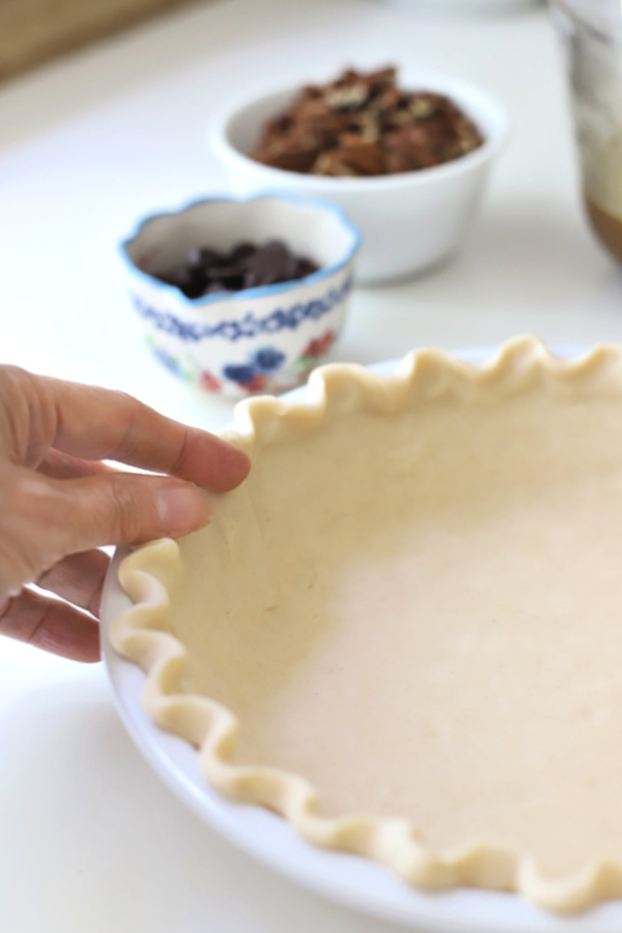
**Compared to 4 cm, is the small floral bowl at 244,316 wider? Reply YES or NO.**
YES.

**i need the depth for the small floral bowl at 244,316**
I'd say 58.1 cm.

